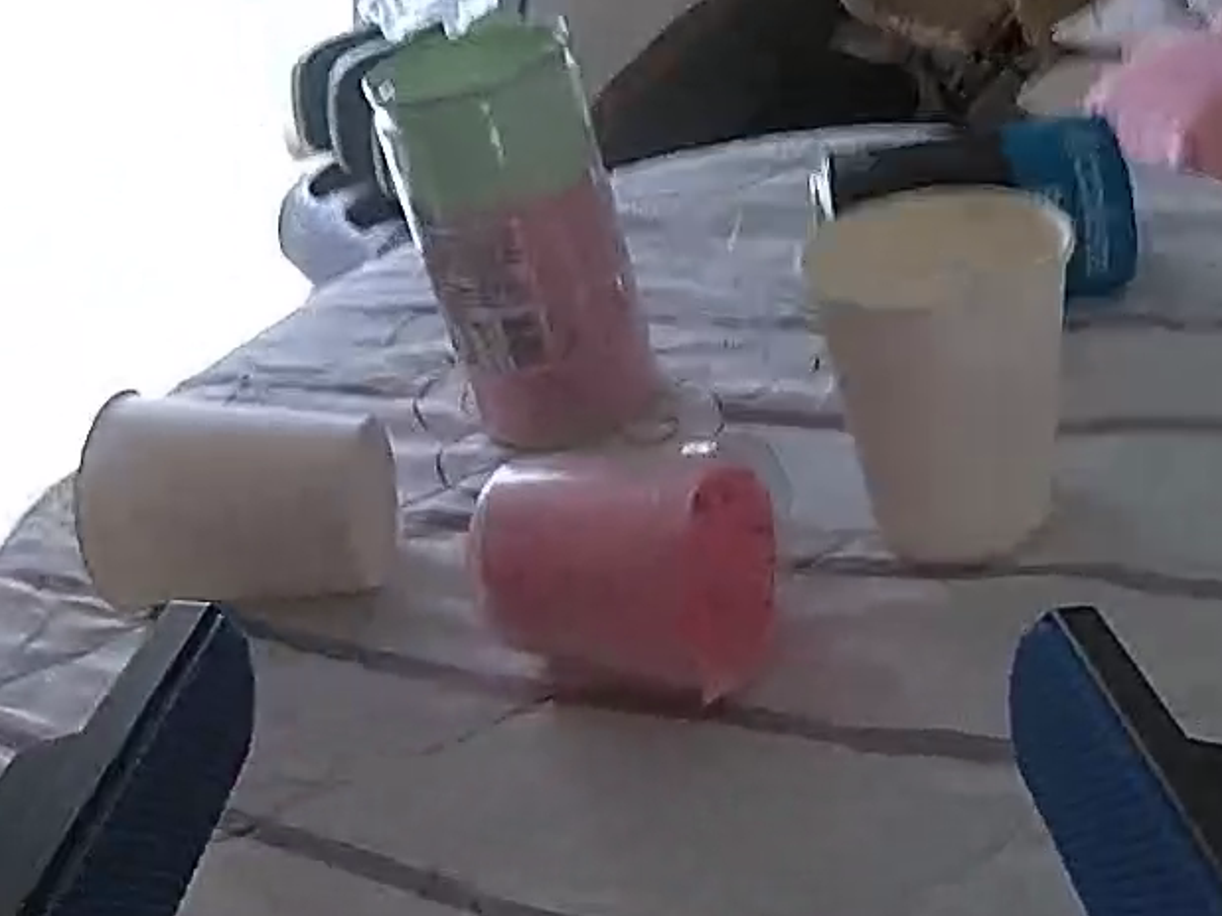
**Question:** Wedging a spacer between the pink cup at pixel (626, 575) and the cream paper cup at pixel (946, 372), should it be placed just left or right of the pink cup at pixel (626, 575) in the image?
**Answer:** Right

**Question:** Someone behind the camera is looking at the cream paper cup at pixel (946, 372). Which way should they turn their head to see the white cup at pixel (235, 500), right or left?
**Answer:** Left

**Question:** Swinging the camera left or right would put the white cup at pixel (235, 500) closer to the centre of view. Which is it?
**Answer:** Left

